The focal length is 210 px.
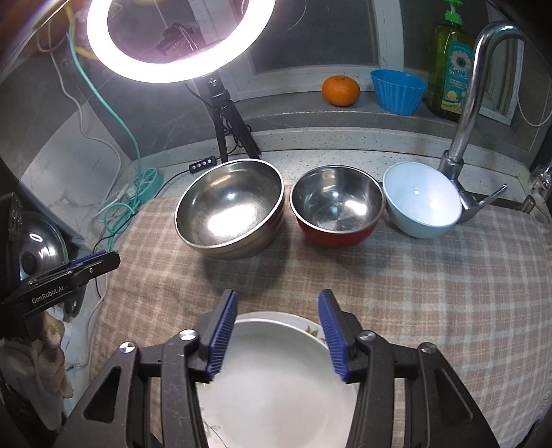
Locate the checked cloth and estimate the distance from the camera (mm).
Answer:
(431, 293), 199 mm

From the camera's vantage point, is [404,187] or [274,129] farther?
[274,129]

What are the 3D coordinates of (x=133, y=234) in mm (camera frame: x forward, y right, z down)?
(361, -292, -10)

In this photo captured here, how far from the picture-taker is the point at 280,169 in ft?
1.326

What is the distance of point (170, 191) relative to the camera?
18.02 inches

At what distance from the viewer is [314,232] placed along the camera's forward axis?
217 mm

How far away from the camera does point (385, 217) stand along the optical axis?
26.5 cm

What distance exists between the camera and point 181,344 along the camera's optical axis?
0.222ft

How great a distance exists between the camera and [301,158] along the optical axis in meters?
0.409

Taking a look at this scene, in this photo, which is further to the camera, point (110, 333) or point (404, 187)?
point (110, 333)

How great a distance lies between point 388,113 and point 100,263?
489 millimetres

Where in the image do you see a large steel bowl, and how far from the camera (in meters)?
(229, 209), 0.293 meters

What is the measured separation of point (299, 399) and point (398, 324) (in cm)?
13.1

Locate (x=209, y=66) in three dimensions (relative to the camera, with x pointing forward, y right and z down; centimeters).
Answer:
(21.4, -9.5, -24.2)

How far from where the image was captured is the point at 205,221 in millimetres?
282

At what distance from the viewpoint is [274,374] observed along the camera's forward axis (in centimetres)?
18.9

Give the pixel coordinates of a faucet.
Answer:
(469, 121)

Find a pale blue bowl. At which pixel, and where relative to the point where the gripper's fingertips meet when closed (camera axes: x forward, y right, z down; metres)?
(421, 203), offset (0.103, 0.188, -0.084)

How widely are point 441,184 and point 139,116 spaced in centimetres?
64.3

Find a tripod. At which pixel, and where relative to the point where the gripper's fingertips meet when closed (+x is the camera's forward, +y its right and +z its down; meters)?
(224, 114), offset (0.165, -0.087, -0.239)

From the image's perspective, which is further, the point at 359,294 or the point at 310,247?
the point at 310,247

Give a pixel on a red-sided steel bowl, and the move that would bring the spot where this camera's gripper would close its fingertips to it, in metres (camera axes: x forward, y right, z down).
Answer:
(336, 207), offset (0.141, 0.077, -0.079)

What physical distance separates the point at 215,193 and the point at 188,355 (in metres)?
0.257
